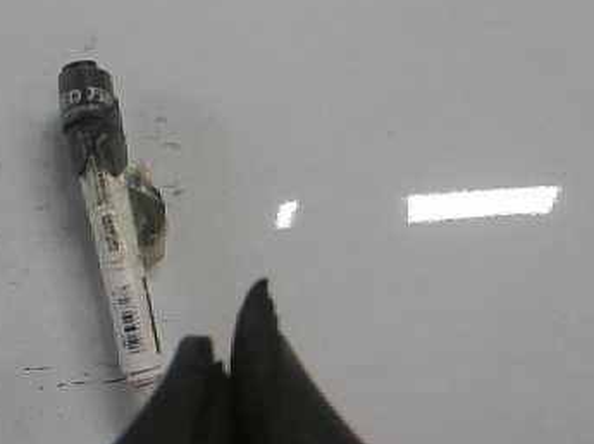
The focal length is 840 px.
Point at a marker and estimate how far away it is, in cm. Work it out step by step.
Location: (92, 128)
Opposite edges: (79, 60), (143, 383)
Apparent span = √((143 − 79)² + (383 − 60)²) = 329 px
Actual span ≈ 11.6 cm
Depth = focal length × actual span / apparent span = 840 × 11.6 / 329 = 29.6 cm
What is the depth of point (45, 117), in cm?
32.7
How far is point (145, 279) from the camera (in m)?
0.303
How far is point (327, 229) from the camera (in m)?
0.327
